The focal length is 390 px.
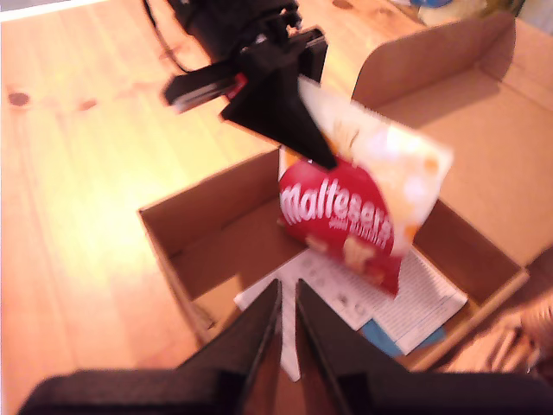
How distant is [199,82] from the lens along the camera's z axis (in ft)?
0.726

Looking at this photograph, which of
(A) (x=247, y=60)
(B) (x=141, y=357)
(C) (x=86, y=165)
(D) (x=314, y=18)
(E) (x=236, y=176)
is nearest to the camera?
(A) (x=247, y=60)

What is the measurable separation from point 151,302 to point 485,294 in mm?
266

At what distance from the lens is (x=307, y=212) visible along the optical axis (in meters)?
0.305

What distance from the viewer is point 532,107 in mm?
403

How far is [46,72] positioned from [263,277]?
0.405 m

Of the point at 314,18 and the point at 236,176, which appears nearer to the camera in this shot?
the point at 236,176

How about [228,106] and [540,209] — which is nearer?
[228,106]

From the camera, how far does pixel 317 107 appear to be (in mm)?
261

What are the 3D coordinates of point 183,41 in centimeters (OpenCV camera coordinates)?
(-13.9, -23.6, 55.4)

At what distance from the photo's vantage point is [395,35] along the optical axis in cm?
58.0

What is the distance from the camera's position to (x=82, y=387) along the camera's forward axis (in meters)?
0.054

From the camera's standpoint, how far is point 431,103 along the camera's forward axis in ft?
1.297

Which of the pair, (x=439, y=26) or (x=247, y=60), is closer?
(x=247, y=60)

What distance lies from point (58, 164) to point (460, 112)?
0.409 metres

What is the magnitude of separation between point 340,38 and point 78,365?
51.6 cm

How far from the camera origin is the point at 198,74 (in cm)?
22.4

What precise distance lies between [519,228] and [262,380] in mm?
276

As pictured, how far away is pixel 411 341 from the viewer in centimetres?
30.2

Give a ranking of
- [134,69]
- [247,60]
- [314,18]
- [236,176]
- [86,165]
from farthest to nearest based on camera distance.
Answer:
[314,18]
[134,69]
[86,165]
[236,176]
[247,60]

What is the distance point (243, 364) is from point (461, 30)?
410mm

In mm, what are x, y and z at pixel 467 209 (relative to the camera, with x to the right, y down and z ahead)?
(144, 0, 305)

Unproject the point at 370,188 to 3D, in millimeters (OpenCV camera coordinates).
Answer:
(59, -14, 263)
